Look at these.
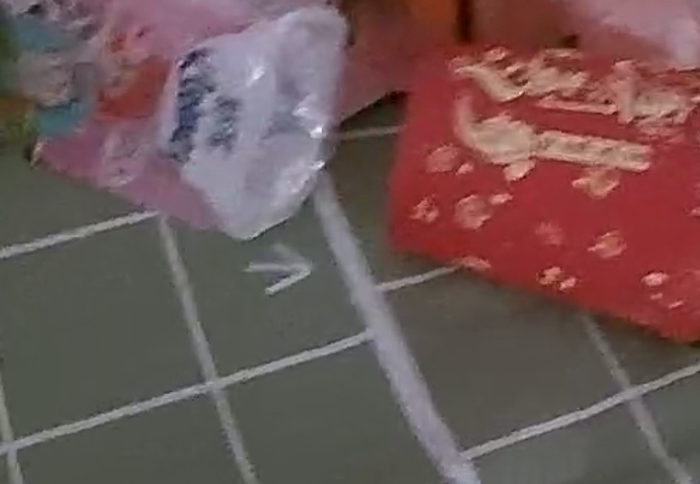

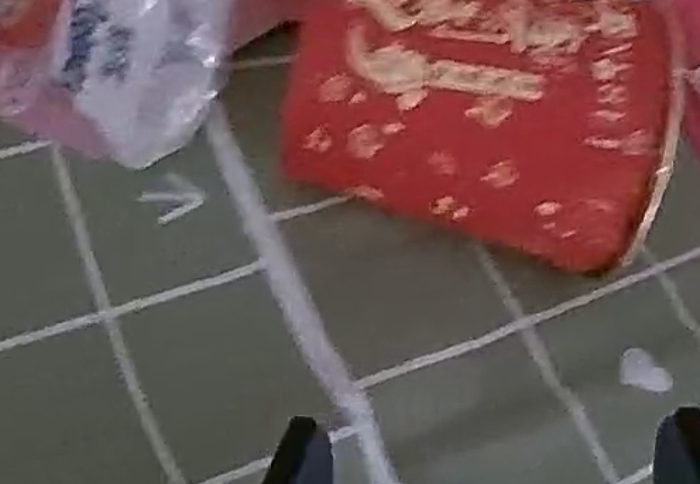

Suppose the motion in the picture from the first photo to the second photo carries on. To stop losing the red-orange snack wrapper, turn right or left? left
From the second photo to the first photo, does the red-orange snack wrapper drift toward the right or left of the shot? right
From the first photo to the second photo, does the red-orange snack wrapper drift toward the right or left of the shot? left
